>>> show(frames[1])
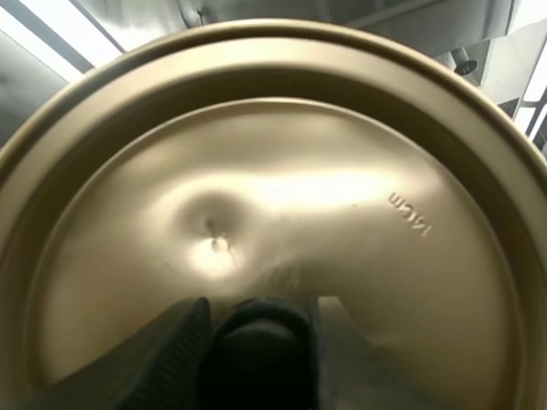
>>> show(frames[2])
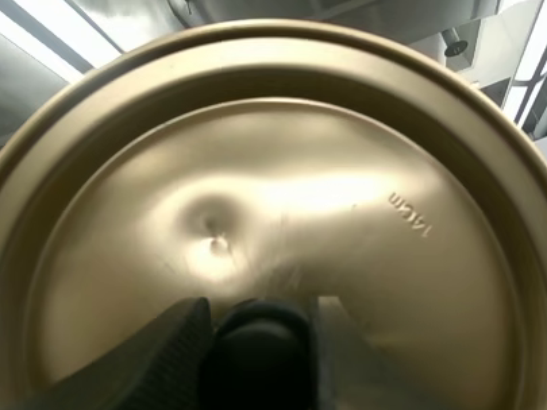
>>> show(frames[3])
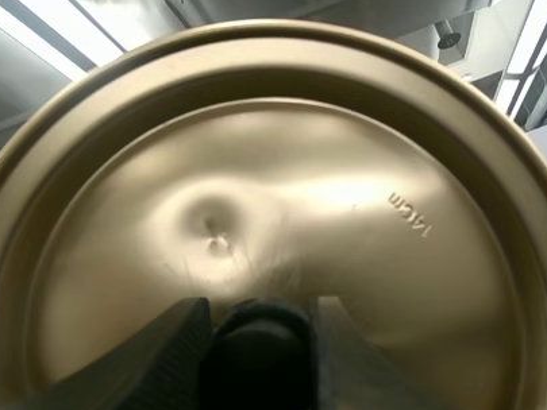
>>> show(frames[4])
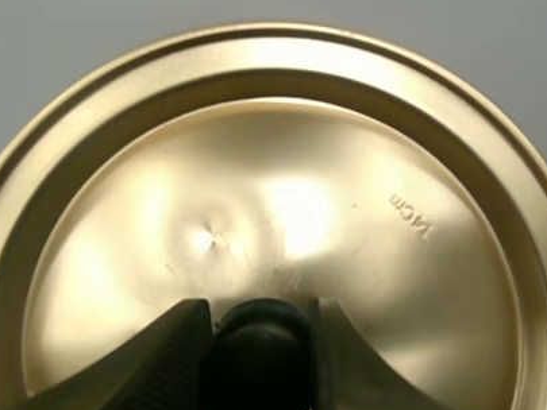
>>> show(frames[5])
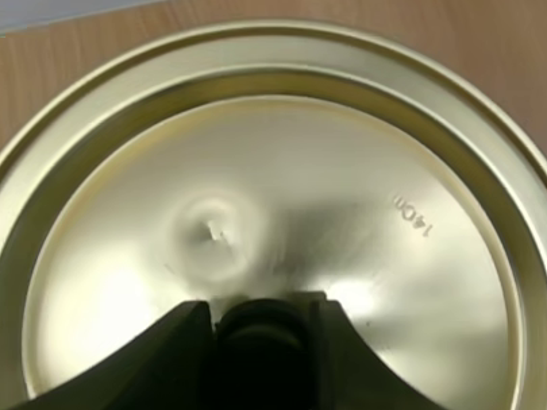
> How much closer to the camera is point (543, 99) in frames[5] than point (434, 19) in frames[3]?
2.22 m
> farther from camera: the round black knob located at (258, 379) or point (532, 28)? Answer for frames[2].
point (532, 28)
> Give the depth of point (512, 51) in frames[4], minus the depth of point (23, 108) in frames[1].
-2.15 m
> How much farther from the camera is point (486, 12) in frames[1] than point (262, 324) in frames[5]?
2.18 m
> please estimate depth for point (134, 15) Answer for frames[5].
~0.30 m
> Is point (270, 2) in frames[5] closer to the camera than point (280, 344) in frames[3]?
no
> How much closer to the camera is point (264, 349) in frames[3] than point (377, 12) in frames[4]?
0.12 m
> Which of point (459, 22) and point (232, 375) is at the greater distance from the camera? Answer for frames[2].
point (459, 22)
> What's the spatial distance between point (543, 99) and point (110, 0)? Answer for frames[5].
~0.25 m
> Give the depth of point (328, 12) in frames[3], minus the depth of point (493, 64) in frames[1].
-0.81 m
